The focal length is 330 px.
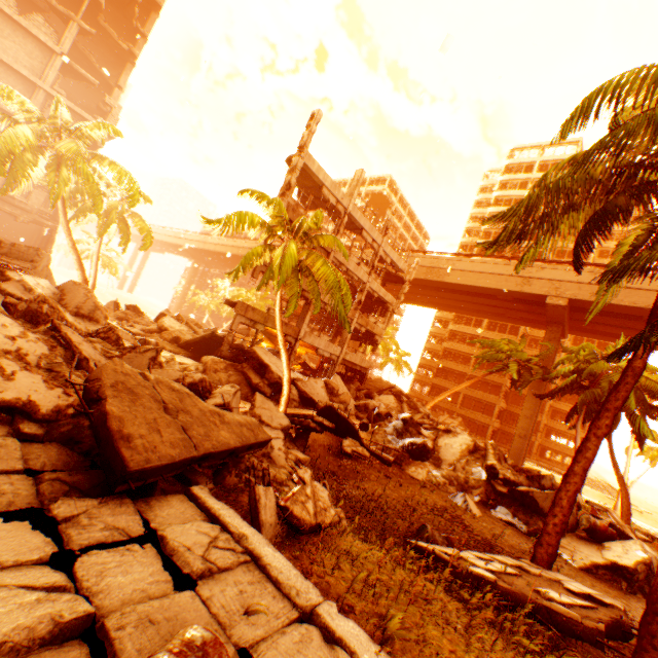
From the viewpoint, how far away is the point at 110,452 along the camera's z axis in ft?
13.1

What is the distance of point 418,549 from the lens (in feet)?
23.2

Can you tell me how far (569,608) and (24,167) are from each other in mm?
24416

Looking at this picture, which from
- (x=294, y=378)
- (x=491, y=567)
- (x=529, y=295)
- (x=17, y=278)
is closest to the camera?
(x=491, y=567)

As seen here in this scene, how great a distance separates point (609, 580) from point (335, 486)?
26.2ft

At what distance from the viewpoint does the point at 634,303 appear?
2698 cm

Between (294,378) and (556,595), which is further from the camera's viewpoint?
(294,378)

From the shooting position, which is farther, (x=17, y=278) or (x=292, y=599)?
(x=17, y=278)

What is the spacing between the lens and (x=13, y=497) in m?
3.63

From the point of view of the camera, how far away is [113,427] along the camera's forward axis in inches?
162

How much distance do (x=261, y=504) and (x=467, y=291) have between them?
1527 inches

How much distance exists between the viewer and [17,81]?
82.3 feet

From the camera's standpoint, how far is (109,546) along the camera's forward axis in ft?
10.6

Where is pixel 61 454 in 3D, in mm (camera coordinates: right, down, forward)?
(-3816, 1794, 4688)

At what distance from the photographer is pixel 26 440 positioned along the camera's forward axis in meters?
4.64

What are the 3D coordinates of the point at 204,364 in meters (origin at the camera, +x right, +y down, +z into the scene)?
(-5.89, 1.67, 15.52)

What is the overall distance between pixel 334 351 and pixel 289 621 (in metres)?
21.2

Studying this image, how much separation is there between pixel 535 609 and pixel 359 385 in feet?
68.1

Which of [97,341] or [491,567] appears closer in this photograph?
[491,567]

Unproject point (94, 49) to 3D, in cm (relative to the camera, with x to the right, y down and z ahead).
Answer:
(-2417, -2871, 3384)

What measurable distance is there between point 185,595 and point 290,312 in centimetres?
984

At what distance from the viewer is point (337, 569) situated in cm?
457

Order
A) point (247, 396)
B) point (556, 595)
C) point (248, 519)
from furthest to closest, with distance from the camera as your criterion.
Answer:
1. point (247, 396)
2. point (556, 595)
3. point (248, 519)
